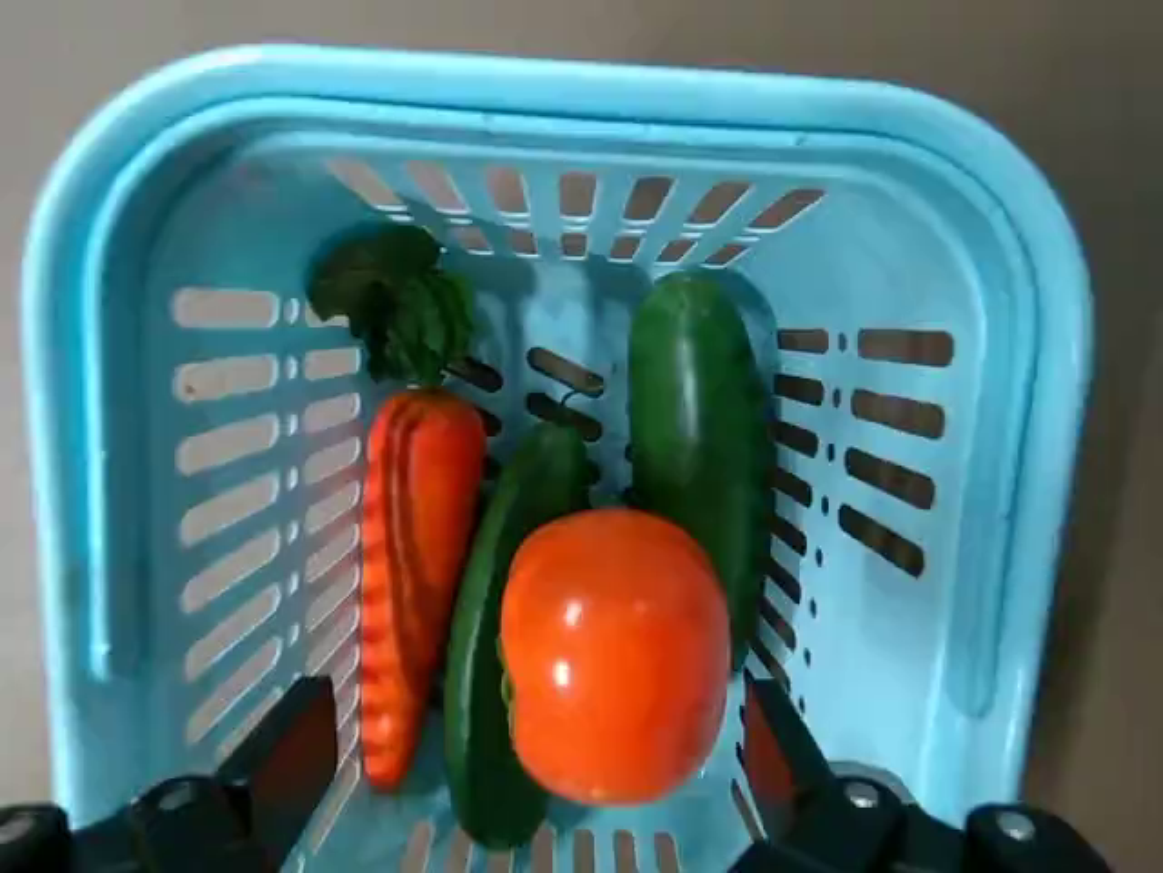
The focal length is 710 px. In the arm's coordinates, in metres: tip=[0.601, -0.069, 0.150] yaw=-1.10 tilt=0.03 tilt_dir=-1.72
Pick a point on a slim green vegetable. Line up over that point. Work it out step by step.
Slim green vegetable: at (487, 699)
Going straight down, the gripper lands at: (549, 618)
Error right in the picture ~ -0.025 m
Error up in the picture ~ -0.053 m
Picture right, in the arm's axes = (cos(yaw), sin(yaw)) = (cos(-1.10), sin(-1.10)) = (0.454, -0.891)
Picture up, in the arm's axes = (-sin(yaw), cos(yaw)) = (0.891, 0.454)
Move = error right * picture right + error up * picture up = -0.025 * (0.454, -0.891) + (-0.053) * (0.891, 0.454) = (-0.059, -0.002) m
Goal = tip + move = (0.601, -0.069) + (-0.059, -0.002) = (0.542, -0.071) m
Distance to move = sqrt((-0.059)**2 + (-0.002)**2) = 0.059 m
Lined up before moving (within 0.02 m)? 0.059 >= 0.02, so no
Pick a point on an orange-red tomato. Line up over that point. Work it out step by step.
Orange-red tomato: at (618, 657)
Going straight down, the gripper lands at: (549, 618)
Error right in the picture ~ 0.019 m
Error up in the picture ~ -0.010 m
Picture right, in the arm's axes = (cos(yaw), sin(yaw)) = (cos(-1.10), sin(-1.10)) = (0.454, -0.891)
Picture up, in the arm's axes = (-sin(yaw), cos(yaw)) = (0.891, 0.454)
Move = error right * picture right + error up * picture up = 0.019 * (0.454, -0.891) + (-0.010) * (0.891, 0.454) = (0.000, -0.021) m
Goal = tip + move = (0.601, -0.069) + (0.000, -0.021) = (0.601, -0.090) m
Distance to move = sqrt(0.000**2 + (-0.021)**2) = 0.021 m
Lined up before moving (within 0.02 m)? 0.021 >= 0.02, so no
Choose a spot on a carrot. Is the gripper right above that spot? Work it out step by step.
Carrot: at (415, 566)
Going straight down, the gripper lands at: (549, 618)
Error right in the picture ~ -0.050 m
Error up in the picture ~ -0.003 m
Picture right, in the arm's axes = (cos(yaw), sin(yaw)) = (cos(-1.10), sin(-1.10)) = (0.454, -0.891)
Picture up, in the arm's axes = (-sin(yaw), cos(yaw)) = (0.891, 0.454)
Move = error right * picture right + error up * picture up = -0.050 * (0.454, -0.891) + (-0.003) * (0.891, 0.454) = (-0.025, 0.043) m
Goal = tip + move = (0.601, -0.069) + (-0.025, 0.043) = (0.576, -0.026) m
Distance to move = sqrt((-0.025)**2 + 0.043**2) = 0.050 m
Lined up (within 0.02 m)? 0.050 >= 0.02, so no
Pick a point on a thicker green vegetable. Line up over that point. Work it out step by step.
Thicker green vegetable: at (695, 410)
Going straight down, the gripper lands at: (549, 618)
Error right in the picture ~ 0.050 m
Error up in the picture ~ 0.052 m
Picture right, in the arm's axes = (cos(yaw), sin(yaw)) = (cos(-1.10), sin(-1.10)) = (0.454, -0.891)
Picture up, in the arm's axes = (-sin(yaw), cos(yaw)) = (0.891, 0.454)
Move = error right * picture right + error up * picture up = 0.050 * (0.454, -0.891) + 0.052 * (0.891, 0.454) = (0.069, -0.021) m
Goal = tip + move = (0.601, -0.069) + (0.069, -0.021) = (0.670, -0.090) m
Distance to move = sqrt(0.069**2 + (-0.021)**2) = 0.072 m
Lined up before moving (within 0.02 m)? 0.072 >= 0.02, so no
